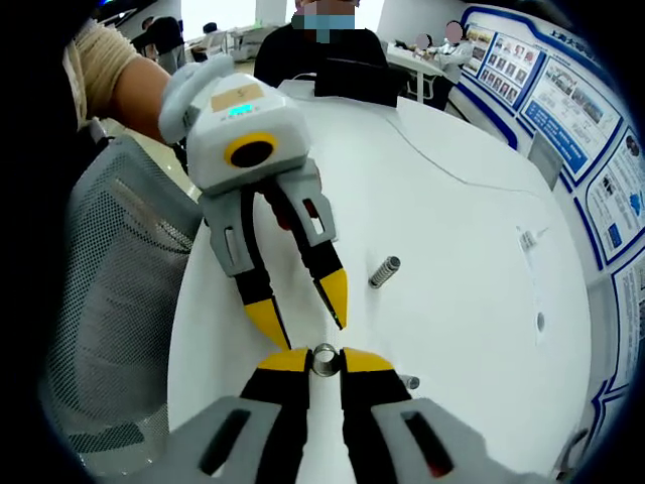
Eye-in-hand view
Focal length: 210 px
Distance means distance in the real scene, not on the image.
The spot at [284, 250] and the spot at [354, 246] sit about 8.2 centimetres from each other.
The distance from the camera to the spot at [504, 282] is 25.6 centimetres.
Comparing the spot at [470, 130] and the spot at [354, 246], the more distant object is the spot at [470, 130].
